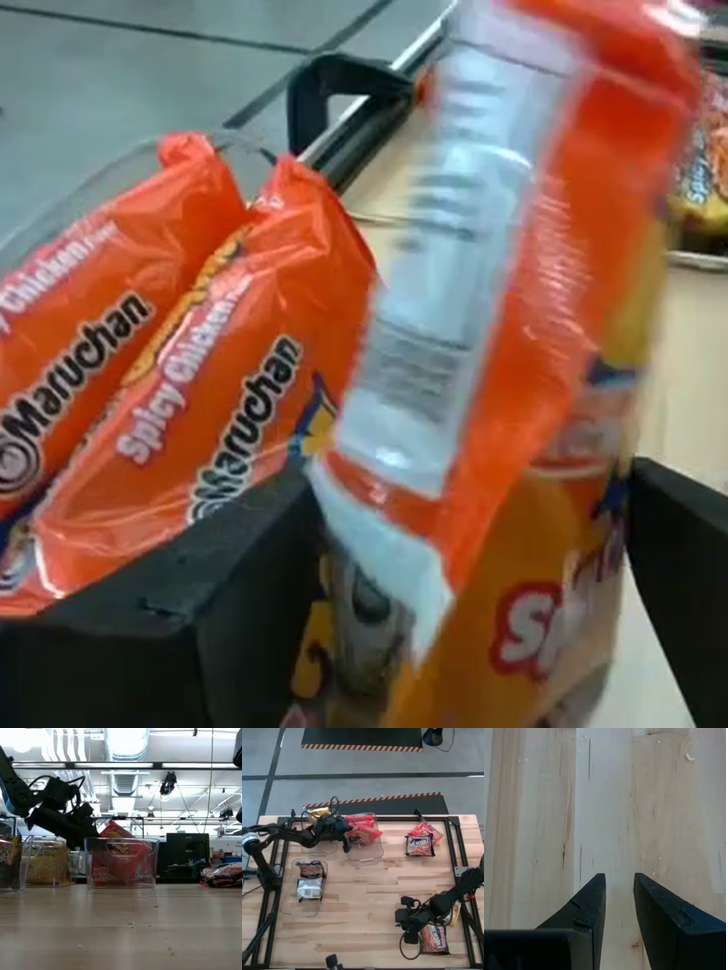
please estimate depth for the upright red-orange Maruchan packet at (510, 346)
approximately 77 mm

what depth is the spot at (476, 684) at
approximately 81 mm

From the camera, how far is the spot at (503, 600)?
approximately 78 mm

For the spot at (425, 482) and the spot at (88, 288), which is farther from the camera?
the spot at (88, 288)

depth of the spot at (711, 480)
approximately 224 mm

Say the depth of the spot at (672, 163).
approximately 76 mm

